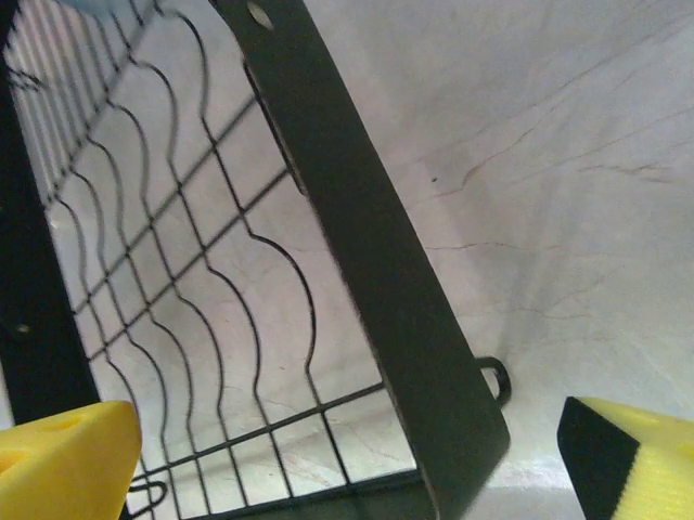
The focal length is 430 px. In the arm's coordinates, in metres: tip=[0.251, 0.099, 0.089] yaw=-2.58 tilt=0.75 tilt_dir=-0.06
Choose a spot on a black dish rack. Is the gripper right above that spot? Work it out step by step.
Black dish rack: pixel (68, 60)
Where the gripper would land: (477, 348)
Offset right in the image ≈ -0.327 m
Offset up in the image ≈ 0.188 m
Image right, in the arm's axes = (cos(yaw), sin(yaw)) = (cos(-2.58), sin(-2.58)) = (-0.846, -0.533)
Image up, in the arm's axes = (-sin(yaw), cos(yaw)) = (0.533, -0.846)
Move = offset right * image right + offset up * image up = -0.327 * (-0.846, -0.533) + 0.188 * (0.533, -0.846) = (0.377, 0.015) m
Target = tip + move = (0.251, 0.099) + (0.377, 0.015) = (0.628, 0.114) m
Length of the move = sqrt(0.377^2 + 0.015^2) = 0.377 m
Lined up (within 0.02 m)? 0.377 >= 0.02, so no
